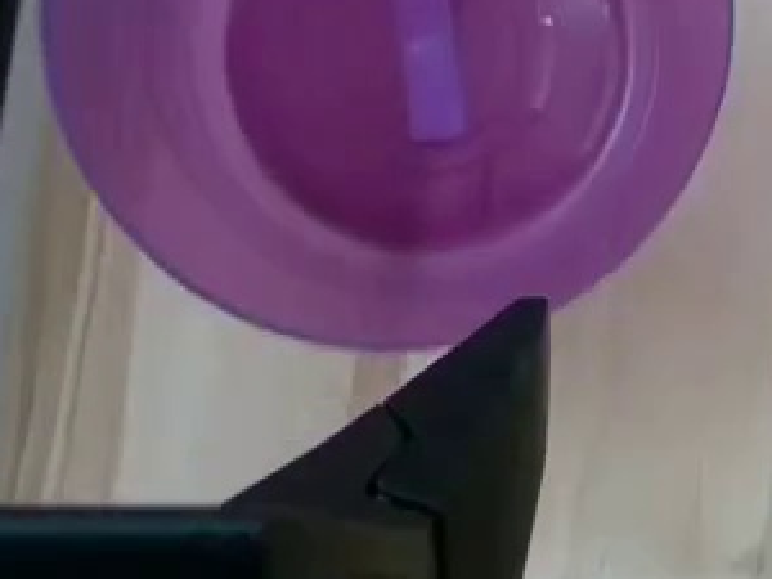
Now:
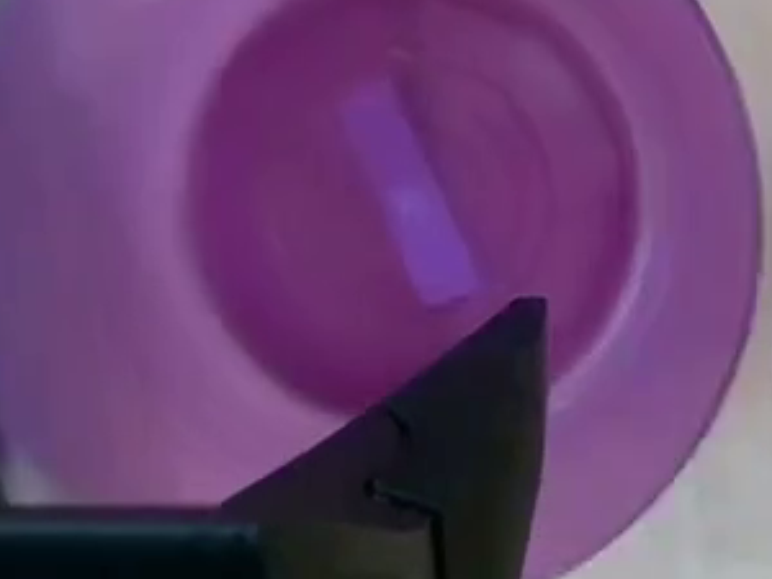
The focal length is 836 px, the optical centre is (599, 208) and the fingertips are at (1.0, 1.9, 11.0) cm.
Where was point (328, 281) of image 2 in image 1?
[336, 99]
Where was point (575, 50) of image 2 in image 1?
out of view
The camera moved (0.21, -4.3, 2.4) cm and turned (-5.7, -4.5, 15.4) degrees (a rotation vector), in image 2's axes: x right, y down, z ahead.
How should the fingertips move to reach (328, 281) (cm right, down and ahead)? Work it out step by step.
In image 1: (336, 99)
Lens distortion: small
Corrected for the turn = (336, 99) rotated by (5.7, 4.5, -15.4) degrees = (373, 83)
Disparity in y = 83 − 281 = -198 px
Pixels from centre = 83 − 208 = -125 px
Depth = (focal length × move down − pixels from centre × move ahead) / disparity = (836 × (-4.3) − (-125) × 2.4) / (-198) = (-3594.8 − (-300)) / (-198) = -3294.8 / (-198) = 16.6 cm
Right of the camera = (x − centre x) × depth / focal length = (328 − 599) × 16.6 / 836 = -5.4 cm
Down from the camera = (y − centre y) × depth / focal length = (281 − 208) × 16.6 / 836 = 1.4 cm
Offset = (right, down, depth) − fingertips = (-5.4, 1.4, 16.6) − (1.0, 1.9, 11.0) = (-6.4, -0.5, 5.6) cm
Between the fingers? no
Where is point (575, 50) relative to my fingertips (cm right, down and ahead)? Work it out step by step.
In image 1: out of view, so can't triangulate
Depth ≈ 16.2 cm
Right of the camera = (x − centre x) × depth / focal length = (575 − 599) × 16.2 / 836 = -0.5 cm
Down from the camera = (y − centre y) × depth / focal length = (50 − 208) × 16.2 / 836 = -3.1 cm
Offset = (right, down, depth) − fingertips = (-0.5, -3.1, 16.2) − (1.0, 1.9, 11.0) = (-1.5, -5.0, 5.2) cm
Between the fingers? no
